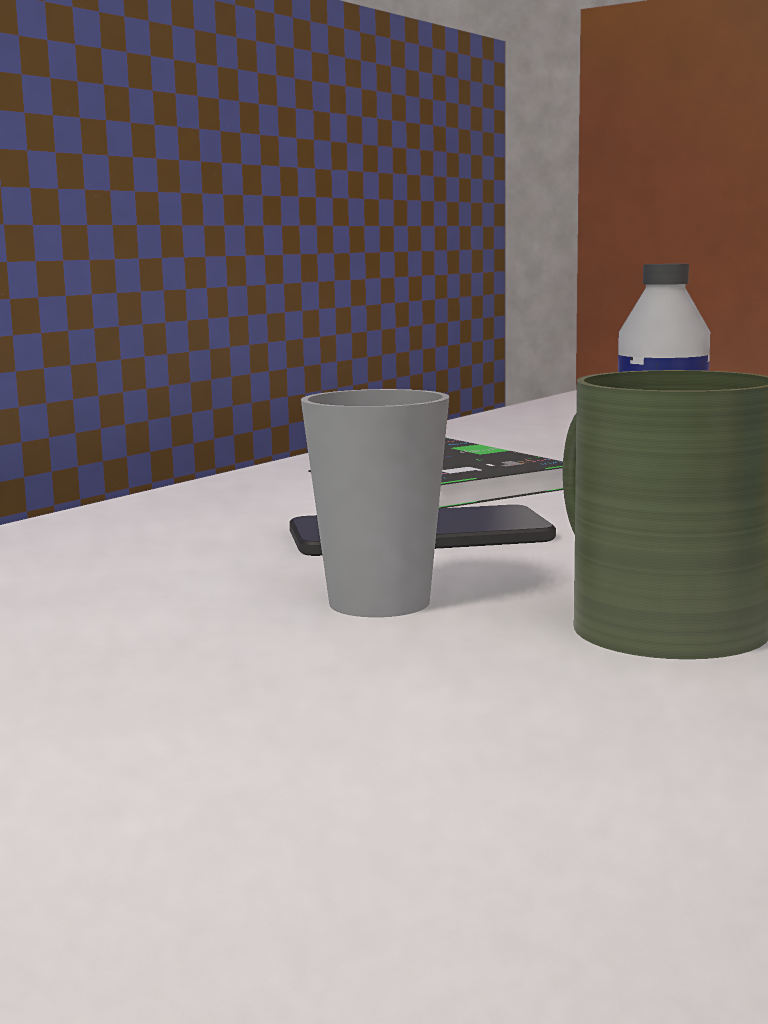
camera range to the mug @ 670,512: 48.9 centimetres
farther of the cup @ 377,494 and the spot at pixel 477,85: the spot at pixel 477,85
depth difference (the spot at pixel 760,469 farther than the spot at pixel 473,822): 13.1 centimetres
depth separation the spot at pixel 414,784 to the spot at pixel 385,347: 91.2 centimetres
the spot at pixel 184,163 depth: 103.4 centimetres
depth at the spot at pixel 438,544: 68.9 centimetres
